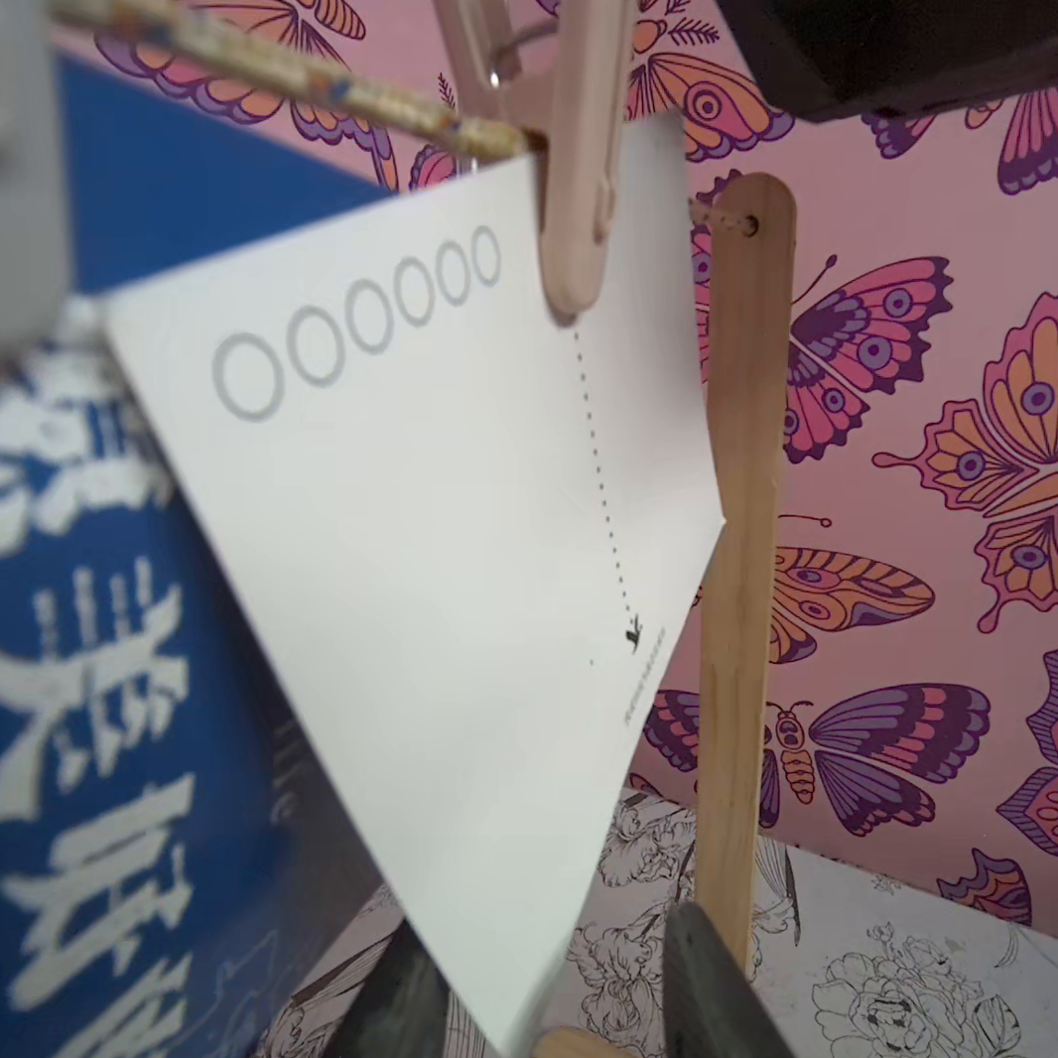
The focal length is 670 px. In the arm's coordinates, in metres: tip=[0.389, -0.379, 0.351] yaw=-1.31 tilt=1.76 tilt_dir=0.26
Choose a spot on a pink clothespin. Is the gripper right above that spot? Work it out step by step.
Pink clothespin: at (567, 103)
Where the gripper would land: (561, 959)
Offset right in the image ≈ 0.003 m
Offset up in the image ≈ 0.026 m
Image right, in the arm's axes = (cos(yaw), sin(yaw)) = (cos(-1.31), sin(-1.31)) = (0.258, -0.966)
Image up, in the arm's axes = (-sin(yaw), cos(yaw)) = (0.966, 0.258)
Move = offset right × image right + offset up × image up = 0.003 × (0.258, -0.966) + 0.026 × (0.966, 0.258) = (0.026, 0.004) m
Target = tip + move = (0.389, -0.379) + (0.026, 0.004) = (0.415, -0.375) m
Distance to move = √(0.026² + 0.004²) = 0.026 m
Lined up (within 0.02 m)? 0.026 ≥ 0.02, so no
